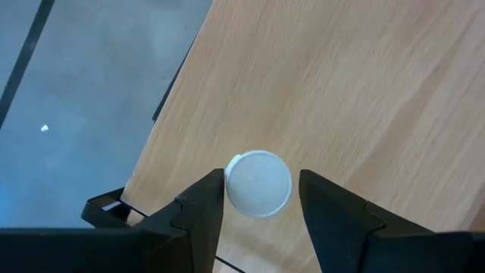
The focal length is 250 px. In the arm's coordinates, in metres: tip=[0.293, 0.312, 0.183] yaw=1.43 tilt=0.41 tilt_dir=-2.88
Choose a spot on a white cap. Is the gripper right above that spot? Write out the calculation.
White cap: pixel (258, 174)
Going straight down, the gripper lands at: (266, 181)
Offset right in the picture ≈ -0.002 m
Offset up in the picture ≈ 0.005 m
Picture right, in the arm's axes = (cos(yaw), sin(yaw)) = (cos(1.43), sin(1.43)) = (0.140, 0.990)
Picture up, in the arm's axes = (-sin(yaw), cos(yaw)) = (-0.990, 0.140)
Move = offset right × picture right + offset up × picture up = -0.002 × (0.140, 0.990) + 0.005 × (-0.990, 0.140) = (-0.005, -0.001) m
Target = tip + move = (0.293, 0.312) + (-0.005, -0.001) = (0.288, 0.311) m
Length of the move = √((-0.005)² + (-0.001)²) = 0.005 m
Lined up (within 0.02 m)? 0.005 < 0.02, so yes
